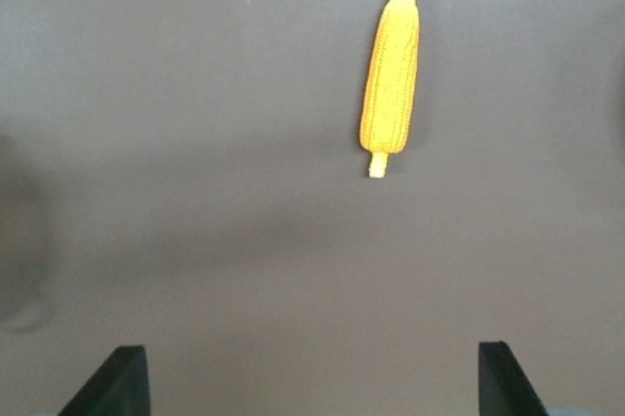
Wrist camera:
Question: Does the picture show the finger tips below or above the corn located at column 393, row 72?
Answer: Below.

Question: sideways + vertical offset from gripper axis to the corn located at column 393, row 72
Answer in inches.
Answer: 2.2 inches right, then 3.4 inches up.

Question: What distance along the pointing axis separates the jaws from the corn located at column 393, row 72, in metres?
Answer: 0.417 metres.

